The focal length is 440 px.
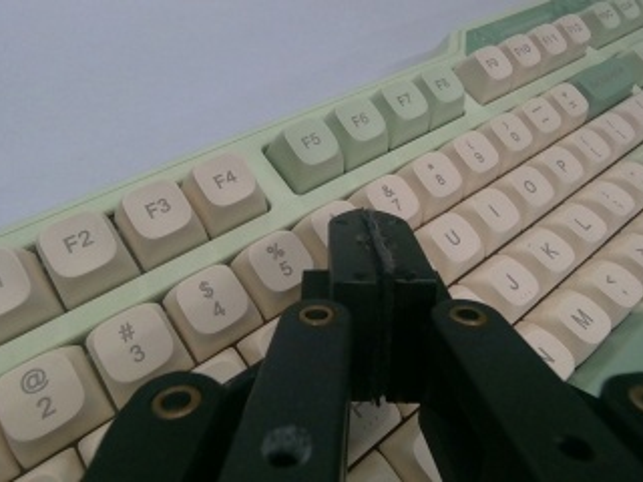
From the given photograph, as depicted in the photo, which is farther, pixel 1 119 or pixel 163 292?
pixel 1 119

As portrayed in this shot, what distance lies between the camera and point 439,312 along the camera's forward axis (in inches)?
2.92

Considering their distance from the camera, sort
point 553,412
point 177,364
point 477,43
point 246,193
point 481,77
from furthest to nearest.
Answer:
point 477,43 → point 481,77 → point 246,193 → point 177,364 → point 553,412

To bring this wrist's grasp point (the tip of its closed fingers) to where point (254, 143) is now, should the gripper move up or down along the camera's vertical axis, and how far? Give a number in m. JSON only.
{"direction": "up", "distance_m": 0.031}

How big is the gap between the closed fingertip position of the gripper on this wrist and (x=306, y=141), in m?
0.04

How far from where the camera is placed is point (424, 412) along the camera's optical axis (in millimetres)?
79

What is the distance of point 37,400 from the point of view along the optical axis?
0.08 m

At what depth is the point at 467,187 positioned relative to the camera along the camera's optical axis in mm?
137

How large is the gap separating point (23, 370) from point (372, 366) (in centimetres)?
6.7

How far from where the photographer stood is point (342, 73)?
0.21 metres

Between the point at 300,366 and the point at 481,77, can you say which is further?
the point at 481,77

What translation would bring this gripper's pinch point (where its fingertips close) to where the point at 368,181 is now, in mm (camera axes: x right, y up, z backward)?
(5, 20, -21)

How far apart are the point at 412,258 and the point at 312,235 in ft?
0.11

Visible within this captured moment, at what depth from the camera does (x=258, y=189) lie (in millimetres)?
116

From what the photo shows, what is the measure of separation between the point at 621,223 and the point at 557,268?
0.04 meters

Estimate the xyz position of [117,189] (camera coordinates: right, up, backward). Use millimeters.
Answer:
(-51, 13, -109)

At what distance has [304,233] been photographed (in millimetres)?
110

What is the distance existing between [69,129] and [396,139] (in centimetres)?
12.2

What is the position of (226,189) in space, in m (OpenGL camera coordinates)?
(-0.025, 0.013, -0.113)

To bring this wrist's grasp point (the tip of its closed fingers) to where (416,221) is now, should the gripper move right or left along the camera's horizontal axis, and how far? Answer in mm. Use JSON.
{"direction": "right", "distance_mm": 18}

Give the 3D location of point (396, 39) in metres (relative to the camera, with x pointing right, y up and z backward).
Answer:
(0.040, 0.107, -0.231)

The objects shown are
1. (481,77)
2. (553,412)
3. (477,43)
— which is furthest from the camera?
(477,43)

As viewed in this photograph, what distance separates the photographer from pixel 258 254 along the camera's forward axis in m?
0.11

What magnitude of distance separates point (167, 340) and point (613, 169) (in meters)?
0.16

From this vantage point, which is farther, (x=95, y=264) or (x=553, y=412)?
(x=95, y=264)

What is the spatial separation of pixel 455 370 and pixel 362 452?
0.04 m

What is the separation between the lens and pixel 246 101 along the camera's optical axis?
18.7 cm
